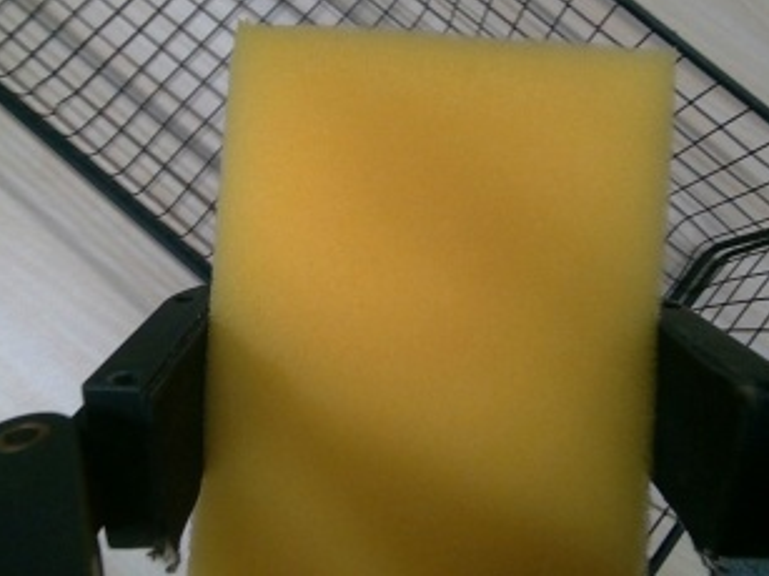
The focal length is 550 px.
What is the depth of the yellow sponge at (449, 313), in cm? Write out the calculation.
True span ≈ 6.6 cm
Opposite edges: (212, 297), (654, 328)
Span in the image = √((654 − 212)² + (328 − 297)²) = 443 px
Depth = focal length × true span / span in the image = 550 × 6.6 / 443 = 8.2 cm
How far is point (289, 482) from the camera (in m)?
0.080
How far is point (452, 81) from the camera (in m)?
0.079
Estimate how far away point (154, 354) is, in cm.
7.2
